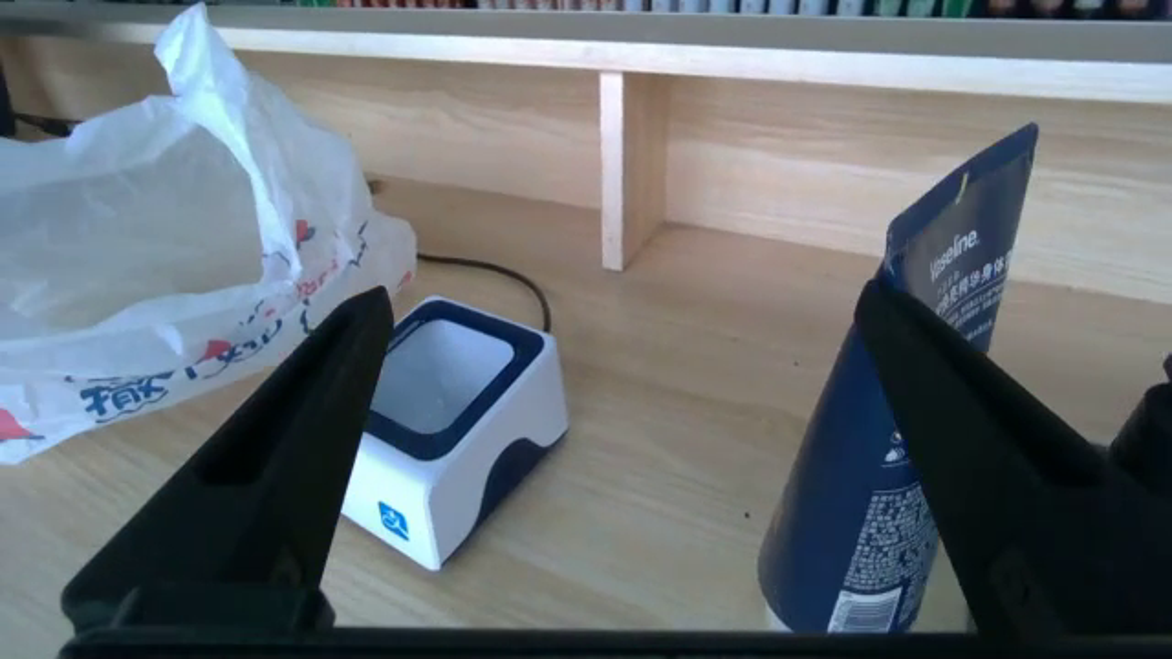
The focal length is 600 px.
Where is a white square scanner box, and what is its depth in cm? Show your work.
Position in the image: (469, 418)
Opposite edges: (418, 560), (501, 320)
Size in the image = sqrt((501 - 418)**2 + (560 - 320)**2) = 254 px
Physical size ~ 12.0 cm
Distance from the camera = focal length * physical size / size in the image = 600 * 12.0 / 254 = 28.3 cm
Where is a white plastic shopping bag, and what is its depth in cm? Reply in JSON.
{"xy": [196, 231], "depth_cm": 48.4}
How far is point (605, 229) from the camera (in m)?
0.462
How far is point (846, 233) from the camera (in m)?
0.481
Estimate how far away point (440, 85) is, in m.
0.588
